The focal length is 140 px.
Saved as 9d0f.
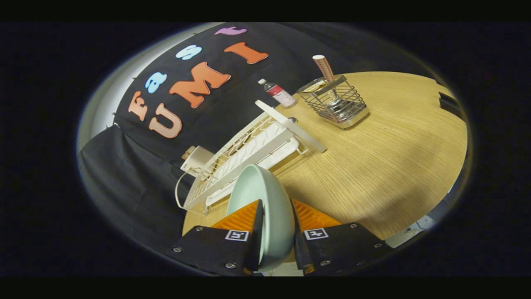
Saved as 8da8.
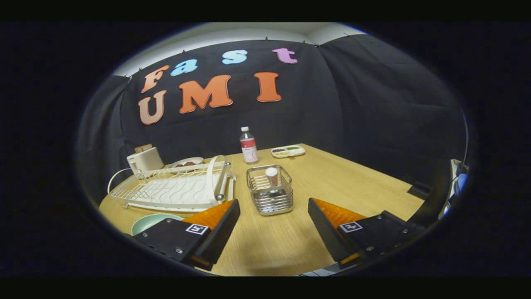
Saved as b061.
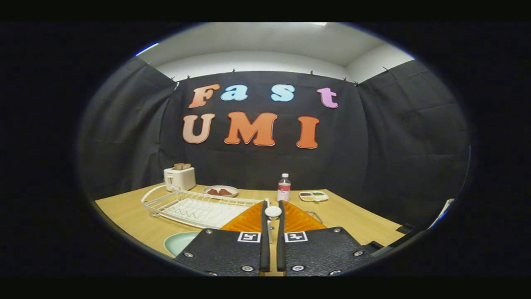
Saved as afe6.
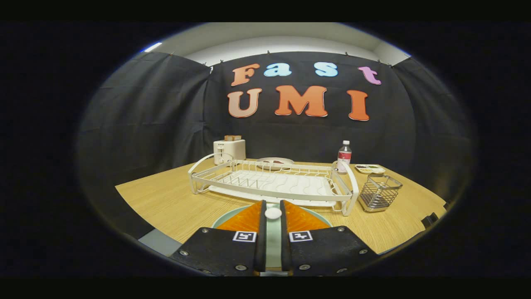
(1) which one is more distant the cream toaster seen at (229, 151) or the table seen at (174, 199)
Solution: the cream toaster
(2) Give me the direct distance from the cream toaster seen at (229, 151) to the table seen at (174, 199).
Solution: 0.425 meters
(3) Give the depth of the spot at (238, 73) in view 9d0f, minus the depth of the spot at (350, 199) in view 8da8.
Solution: 0.373 meters
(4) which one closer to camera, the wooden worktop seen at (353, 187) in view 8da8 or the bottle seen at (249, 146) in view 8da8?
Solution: the wooden worktop
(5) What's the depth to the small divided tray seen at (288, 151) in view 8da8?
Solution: 0.652 meters
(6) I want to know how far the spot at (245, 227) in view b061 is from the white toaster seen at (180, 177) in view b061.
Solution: 0.702 meters
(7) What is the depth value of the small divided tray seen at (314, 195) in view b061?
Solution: 0.729 meters
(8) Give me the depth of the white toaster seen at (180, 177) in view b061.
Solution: 0.609 meters
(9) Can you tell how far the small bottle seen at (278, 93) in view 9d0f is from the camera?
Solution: 0.491 meters
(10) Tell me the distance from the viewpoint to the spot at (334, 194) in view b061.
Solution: 0.779 meters
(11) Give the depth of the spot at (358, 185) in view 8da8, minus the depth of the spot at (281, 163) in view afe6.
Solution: -0.466 meters
